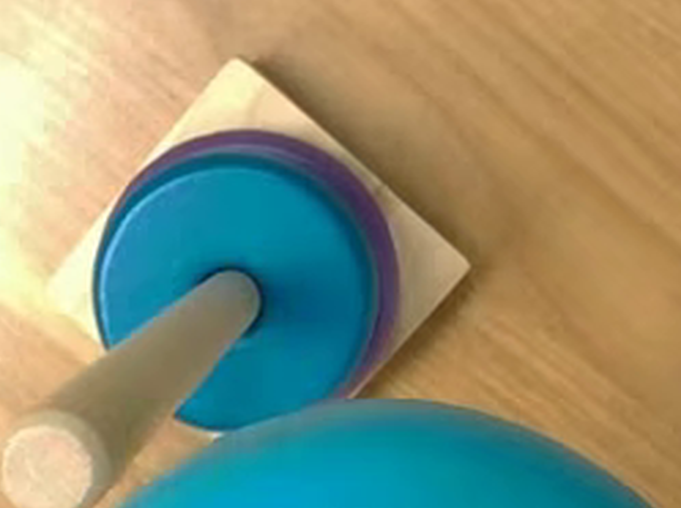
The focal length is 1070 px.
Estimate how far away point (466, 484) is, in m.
0.077
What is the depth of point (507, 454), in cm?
8.2
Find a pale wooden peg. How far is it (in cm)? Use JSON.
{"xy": [69, 449], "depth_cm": 12.2}
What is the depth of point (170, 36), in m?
0.292
